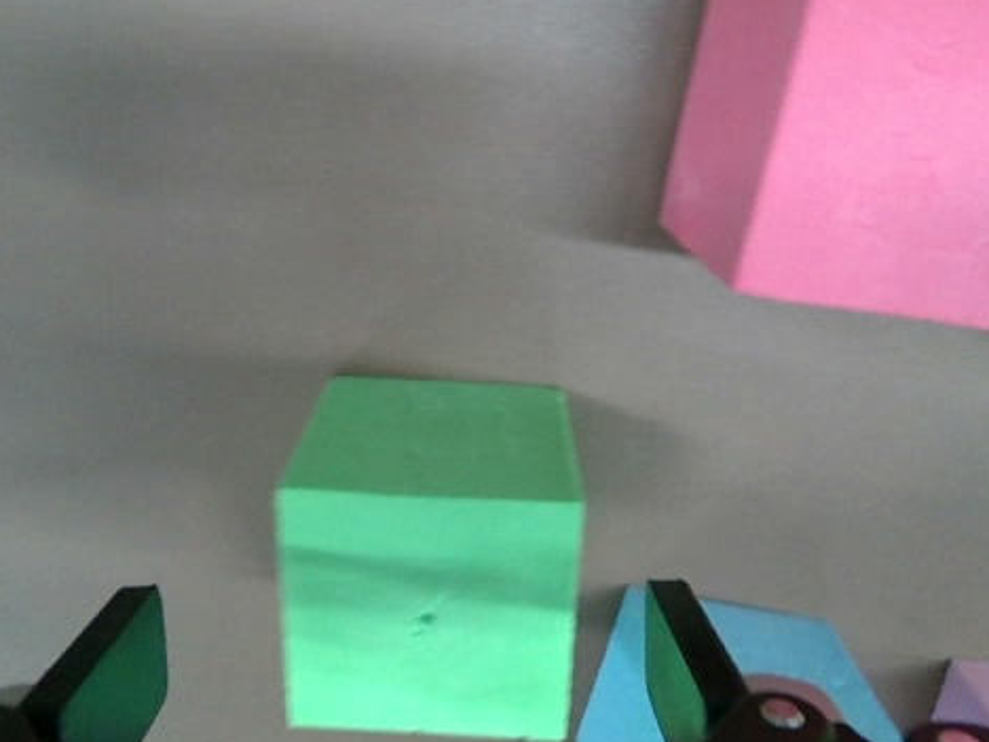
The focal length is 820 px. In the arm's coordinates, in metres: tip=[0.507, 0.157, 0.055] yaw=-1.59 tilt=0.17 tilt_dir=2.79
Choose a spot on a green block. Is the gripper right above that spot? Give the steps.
Green block: at (427, 497)
Going straight down, the gripper lands at: (408, 579)
Gap right in the picture ~ 0.005 m
Gap up in the picture ~ 0.018 m
Picture right, in the arm's axes = (cos(yaw), sin(yaw)) = (cos(-1.59), sin(-1.59)) = (-0.019, -1.000)
Picture up, in the arm's axes = (-sin(yaw), cos(yaw)) = (1.000, -0.019)
Move = gap right * picture right + gap up * picture up = 0.005 * (-0.019, -1.000) + 0.018 * (1.000, -0.019) = (0.018, -0.005) m
Goal = tip + move = (0.507, 0.157) + (0.018, -0.005) = (0.525, 0.152) m
Distance to move = sqrt(0.018**2 + (-0.005)**2) = 0.019 m
Lined up (within 0.02 m)? 0.019 < 0.02, so yes
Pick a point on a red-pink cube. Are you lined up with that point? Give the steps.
Red-pink cube: at (903, 127)
Going straight down, the gripper lands at: (408, 579)
Gap right in the picture ~ 0.088 m
Gap up in the picture ~ 0.092 m
Picture right, in the arm's axes = (cos(yaw), sin(yaw)) = (cos(-1.59), sin(-1.59)) = (-0.019, -1.000)
Picture up, in the arm's axes = (-sin(yaw), cos(yaw)) = (1.000, -0.019)
Move = gap right * picture right + gap up * picture up = 0.088 * (-0.019, -1.000) + 0.092 * (1.000, -0.019) = (0.090, -0.090) m
Goal = tip + move = (0.507, 0.157) + (0.090, -0.090) = (0.597, 0.067) m
Distance to move = sqrt(0.090**2 + (-0.090)**2) = 0.127 m
Lined up (within 0.02 m)? 0.127 >= 0.02, so no
